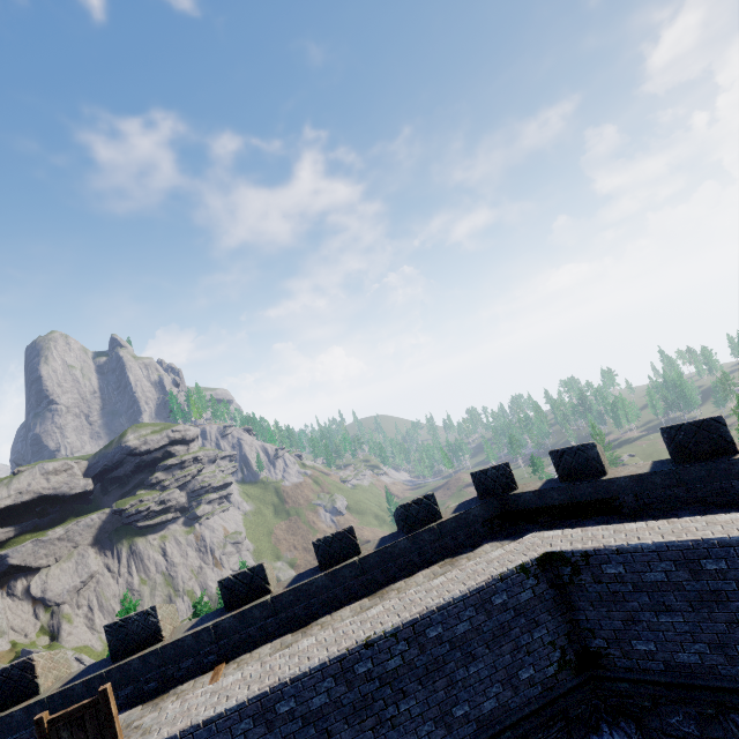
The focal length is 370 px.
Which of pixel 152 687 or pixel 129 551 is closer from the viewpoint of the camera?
pixel 152 687

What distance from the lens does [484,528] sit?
1220 centimetres

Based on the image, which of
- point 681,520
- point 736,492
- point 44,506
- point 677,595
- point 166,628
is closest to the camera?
point 677,595

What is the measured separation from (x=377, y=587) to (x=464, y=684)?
426 cm

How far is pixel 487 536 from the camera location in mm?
12164

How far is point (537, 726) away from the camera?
295 inches

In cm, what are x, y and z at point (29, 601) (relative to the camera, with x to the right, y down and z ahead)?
(-5870, 3996, 6378)

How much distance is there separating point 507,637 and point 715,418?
7761 mm

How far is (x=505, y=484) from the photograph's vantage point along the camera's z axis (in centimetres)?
1253

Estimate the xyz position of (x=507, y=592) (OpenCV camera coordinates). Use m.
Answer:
(2.89, 4.68, 7.74)

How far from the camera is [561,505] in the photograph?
11.5 meters

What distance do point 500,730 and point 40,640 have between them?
85.8 metres

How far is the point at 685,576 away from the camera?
22.3ft

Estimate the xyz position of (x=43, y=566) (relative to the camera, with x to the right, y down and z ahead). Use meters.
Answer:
(-59.31, 35.80, 67.19)

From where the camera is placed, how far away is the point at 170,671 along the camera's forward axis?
9805 millimetres

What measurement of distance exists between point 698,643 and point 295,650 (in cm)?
761

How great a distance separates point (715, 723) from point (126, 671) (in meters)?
13.2

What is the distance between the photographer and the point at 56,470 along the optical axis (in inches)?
2948

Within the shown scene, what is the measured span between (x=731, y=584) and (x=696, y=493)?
4.01 metres

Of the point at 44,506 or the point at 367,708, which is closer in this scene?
the point at 367,708

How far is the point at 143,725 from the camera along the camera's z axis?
8.52 m

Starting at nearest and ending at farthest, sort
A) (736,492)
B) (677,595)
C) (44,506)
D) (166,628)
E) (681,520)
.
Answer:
1. (677,595)
2. (681,520)
3. (736,492)
4. (166,628)
5. (44,506)

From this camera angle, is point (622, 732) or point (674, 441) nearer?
point (622, 732)
